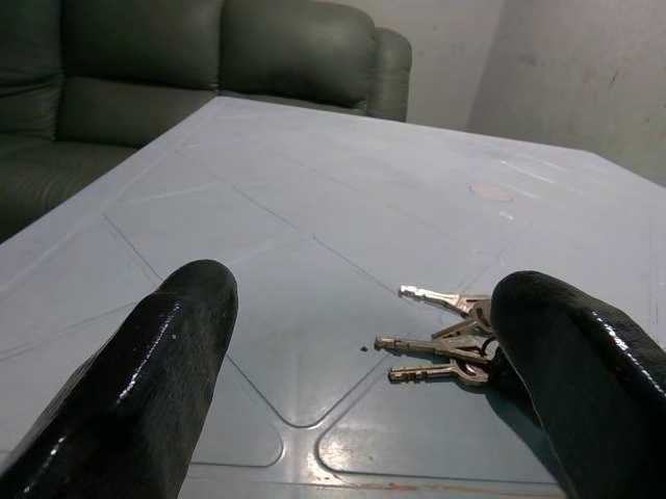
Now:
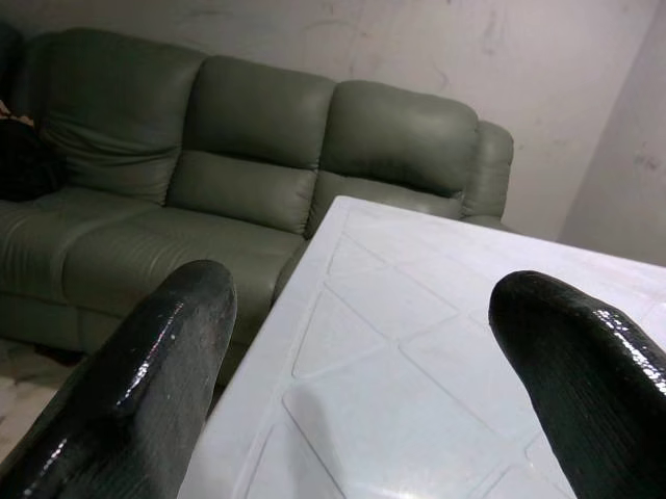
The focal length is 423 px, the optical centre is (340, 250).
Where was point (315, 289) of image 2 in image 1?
[169, 157]
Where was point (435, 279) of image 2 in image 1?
[295, 149]
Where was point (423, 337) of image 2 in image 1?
[264, 182]
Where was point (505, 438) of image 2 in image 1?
[309, 231]
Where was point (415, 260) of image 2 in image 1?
[282, 139]
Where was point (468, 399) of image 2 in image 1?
[288, 214]
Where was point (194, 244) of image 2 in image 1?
[89, 172]
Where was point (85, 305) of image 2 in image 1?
out of view
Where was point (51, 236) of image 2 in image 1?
out of view
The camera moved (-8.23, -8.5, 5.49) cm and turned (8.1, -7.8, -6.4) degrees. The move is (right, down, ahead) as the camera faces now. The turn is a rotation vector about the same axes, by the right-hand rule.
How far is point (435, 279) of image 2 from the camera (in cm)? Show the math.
Match in image 1: (295, 149)
Lens distortion: small
With the camera's turn undone = (295, 149) rotated by (-8.1, 7.8, 6.4) degrees = (361, 210)
Disparity in x = 361 - 435 = -74 px
Pixels from centre = 361 - 340 = 21 px
Depth = (focal length * move right - pixels from centre * move ahead) / disparity = (423 * (-8.23) - 21 * 5.49) / (-74) = (-3481.29 - 115.29) / (-74) = -3596.58 / (-74) = 48.6 cm
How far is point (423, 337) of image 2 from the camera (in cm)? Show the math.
Match in image 1: (264, 182)
Lens distortion: small
With the camera's turn undone = (264, 182) rotated by (-8.1, 7.8, 6.4) degrees = (327, 238)
Disparity in y = 238 - 337 = -99 px
Pixels from centre = 238 - 250 = -12 px
Depth = (focal length * move down - pixels from centre * move ahead) / disparity = (423 * (-8.5) - (-12) * 5.49) / (-99) = (-3595.5 - (-65.88)) / (-99) = -3529.62 / (-99) = 35.7 cm
